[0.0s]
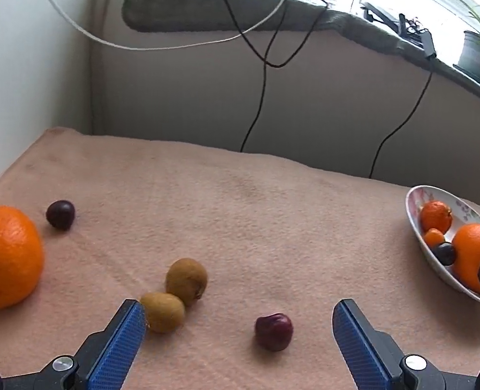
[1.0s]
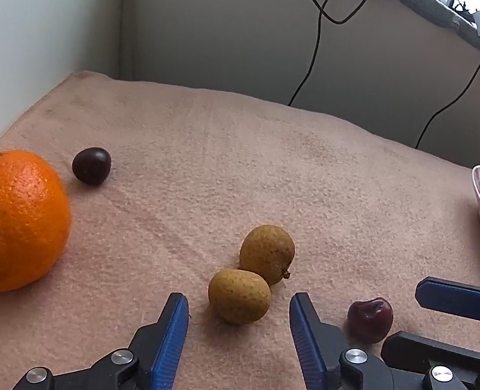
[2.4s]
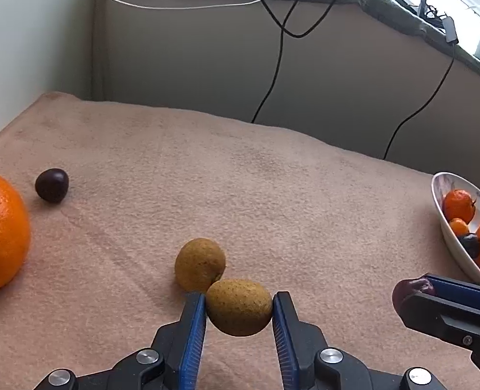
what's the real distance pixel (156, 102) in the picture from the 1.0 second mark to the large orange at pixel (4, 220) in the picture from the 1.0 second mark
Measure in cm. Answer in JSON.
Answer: {"estimate_cm": 18.0}
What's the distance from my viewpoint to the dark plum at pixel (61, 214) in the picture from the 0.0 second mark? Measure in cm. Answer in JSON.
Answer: {"estimate_cm": 20.2}
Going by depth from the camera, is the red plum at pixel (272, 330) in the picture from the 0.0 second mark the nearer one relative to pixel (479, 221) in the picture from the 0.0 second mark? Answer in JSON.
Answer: {"estimate": true}
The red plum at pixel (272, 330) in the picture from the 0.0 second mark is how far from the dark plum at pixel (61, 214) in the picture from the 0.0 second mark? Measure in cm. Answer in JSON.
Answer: {"estimate_cm": 17.8}
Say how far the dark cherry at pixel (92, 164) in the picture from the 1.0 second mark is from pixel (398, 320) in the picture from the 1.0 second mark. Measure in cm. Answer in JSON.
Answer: {"estimate_cm": 20.3}
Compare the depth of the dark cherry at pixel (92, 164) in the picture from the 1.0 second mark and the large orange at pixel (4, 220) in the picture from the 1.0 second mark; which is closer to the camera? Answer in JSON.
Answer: {"estimate": "large orange"}
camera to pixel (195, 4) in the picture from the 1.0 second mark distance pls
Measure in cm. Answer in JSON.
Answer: {"estimate_cm": 33.7}
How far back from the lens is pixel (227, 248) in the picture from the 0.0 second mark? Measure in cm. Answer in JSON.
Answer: {"estimate_cm": 22.7}
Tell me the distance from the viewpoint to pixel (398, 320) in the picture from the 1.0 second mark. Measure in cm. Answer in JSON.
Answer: {"estimate_cm": 14.3}
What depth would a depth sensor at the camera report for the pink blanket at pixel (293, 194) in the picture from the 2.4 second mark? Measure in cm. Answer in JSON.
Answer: {"estimate_cm": 23.3}
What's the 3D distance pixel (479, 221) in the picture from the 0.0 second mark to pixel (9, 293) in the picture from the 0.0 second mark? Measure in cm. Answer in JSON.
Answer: {"estimate_cm": 49.0}
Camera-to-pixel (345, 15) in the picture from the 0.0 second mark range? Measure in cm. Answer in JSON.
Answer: {"estimate_cm": 36.5}
